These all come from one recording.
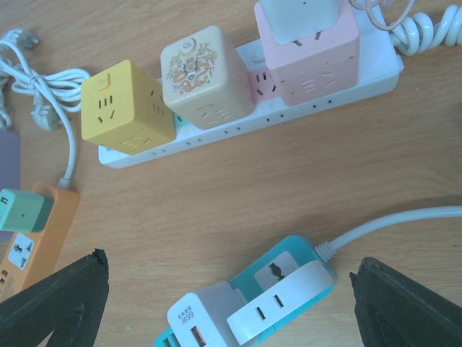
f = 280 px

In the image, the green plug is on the left.
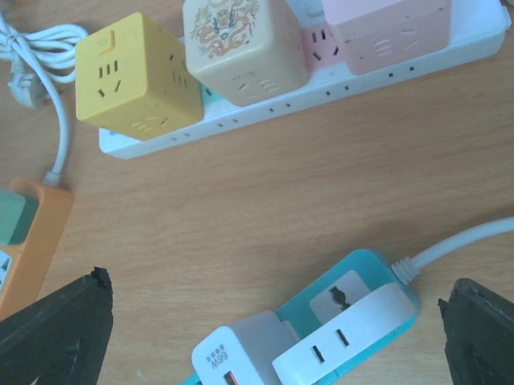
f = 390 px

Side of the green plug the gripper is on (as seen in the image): right
